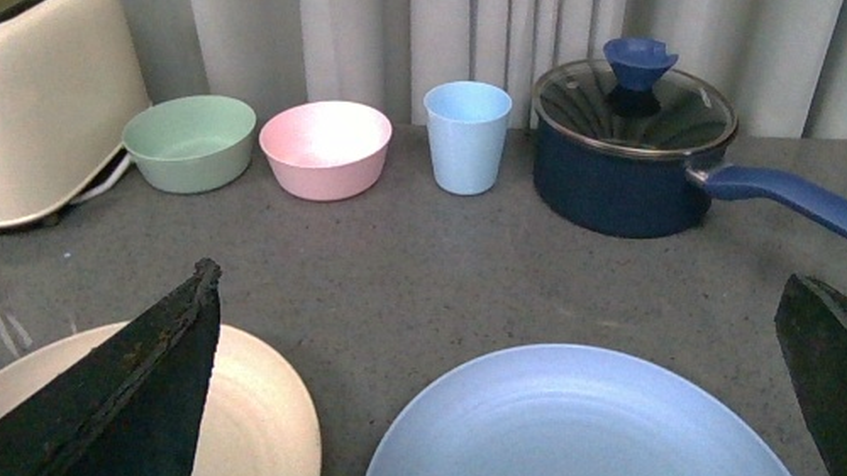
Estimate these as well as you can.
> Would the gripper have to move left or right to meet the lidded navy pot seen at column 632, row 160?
Right
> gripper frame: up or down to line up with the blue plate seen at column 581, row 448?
Down
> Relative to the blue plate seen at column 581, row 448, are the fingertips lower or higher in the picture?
Higher
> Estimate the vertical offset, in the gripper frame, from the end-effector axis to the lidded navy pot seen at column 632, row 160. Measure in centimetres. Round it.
Down: 20 centimetres
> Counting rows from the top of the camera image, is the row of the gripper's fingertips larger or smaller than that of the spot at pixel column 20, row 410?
Smaller
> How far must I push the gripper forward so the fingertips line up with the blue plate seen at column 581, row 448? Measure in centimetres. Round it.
~17 centimetres
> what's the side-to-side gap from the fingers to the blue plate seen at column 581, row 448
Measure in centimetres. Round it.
Right: 7 centimetres
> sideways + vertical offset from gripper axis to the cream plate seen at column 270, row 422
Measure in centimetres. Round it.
Left: 10 centimetres; down: 26 centimetres
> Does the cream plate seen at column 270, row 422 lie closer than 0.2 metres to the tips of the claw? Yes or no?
No
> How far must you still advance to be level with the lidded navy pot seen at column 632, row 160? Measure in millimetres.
~363 millimetres
